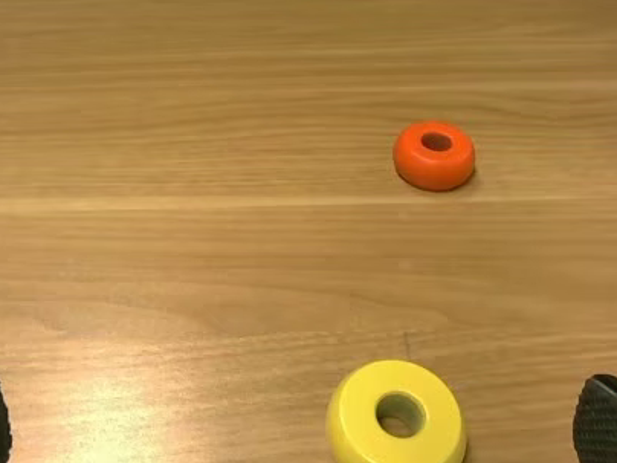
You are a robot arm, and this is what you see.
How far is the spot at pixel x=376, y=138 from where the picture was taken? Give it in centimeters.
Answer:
35.5
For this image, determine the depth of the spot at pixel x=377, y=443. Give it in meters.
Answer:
0.201
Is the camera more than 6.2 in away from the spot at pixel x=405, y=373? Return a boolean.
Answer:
True
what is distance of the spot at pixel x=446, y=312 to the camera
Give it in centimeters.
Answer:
26.7
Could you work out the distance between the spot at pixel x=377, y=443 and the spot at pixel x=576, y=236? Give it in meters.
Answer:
0.166
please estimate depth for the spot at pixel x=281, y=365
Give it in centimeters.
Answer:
24.3
